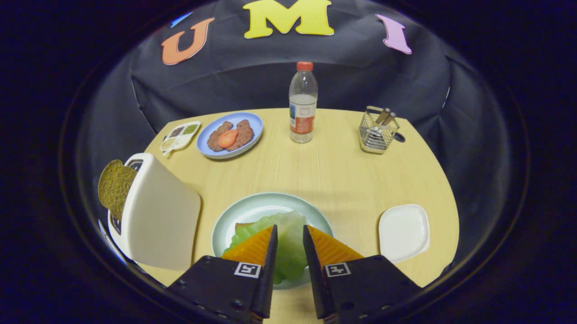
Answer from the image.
**Question:** I need to know which is nearer the camera, the point at (226, 217) or the point at (194, 159).
**Answer:** point at (226, 217)

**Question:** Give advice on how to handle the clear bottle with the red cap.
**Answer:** Grip it gently around the middle and keep it upright so that it doesn't get squashed or tip over.

**Question:** What's the depth to the pale green plate at pixel (230, 220)? (Unit: cm) Leave out the unit.
**Answer:** 23.2

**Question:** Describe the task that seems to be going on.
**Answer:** The gripper seems to be placing or picking up a piece of lettuce at a plate, perhaps to make a sandwich.

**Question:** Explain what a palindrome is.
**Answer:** A palindrome is a word or phrase that reads the same forwards and backwards, such as "level".

**Question:** In the actual world, the point at (194, 159) is how far from the pale green plate at pixel (230, 220)? (Unit: cm) Leave out the unit.
**Answer:** 25.5

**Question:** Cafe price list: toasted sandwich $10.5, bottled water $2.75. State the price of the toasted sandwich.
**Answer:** The toasted sandwich costs $10.5.

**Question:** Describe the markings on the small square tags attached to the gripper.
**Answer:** Black and white blocky patterns

